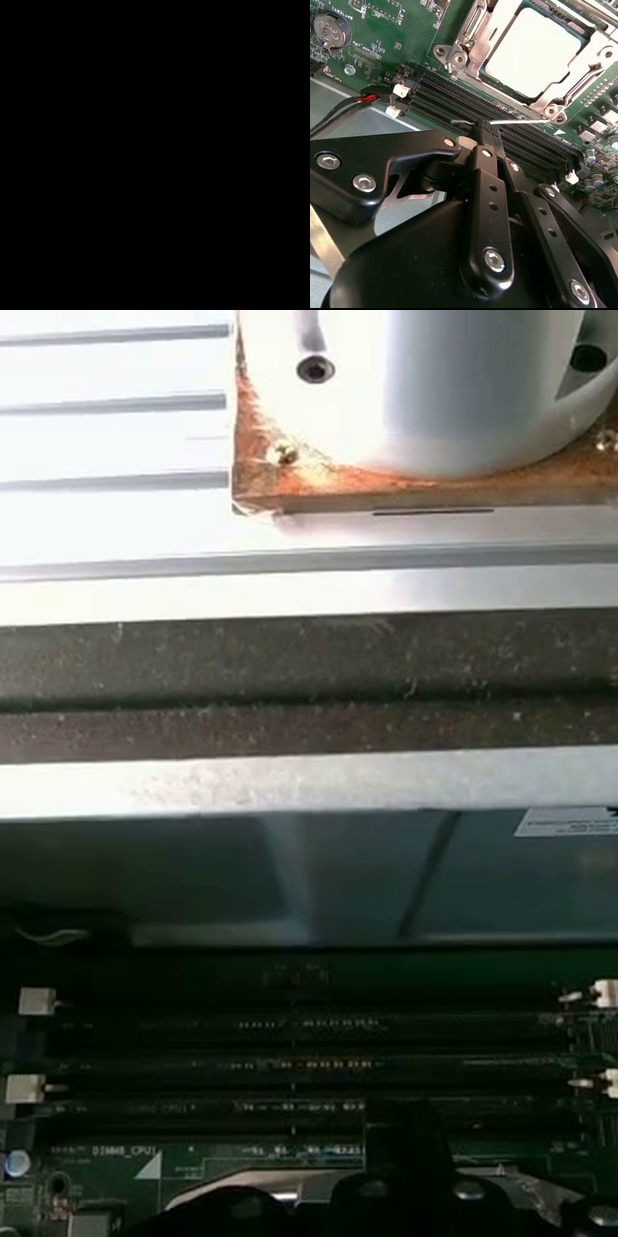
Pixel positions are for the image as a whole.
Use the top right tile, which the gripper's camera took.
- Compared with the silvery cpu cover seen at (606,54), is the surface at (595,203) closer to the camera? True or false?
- False
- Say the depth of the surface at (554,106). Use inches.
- 6.5 in
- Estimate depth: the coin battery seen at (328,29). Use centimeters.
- 15.4 cm
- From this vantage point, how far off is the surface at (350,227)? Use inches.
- 2.7 in
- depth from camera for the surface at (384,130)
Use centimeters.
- 18.8 cm
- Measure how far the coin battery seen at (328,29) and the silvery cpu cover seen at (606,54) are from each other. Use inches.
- 6.5 in
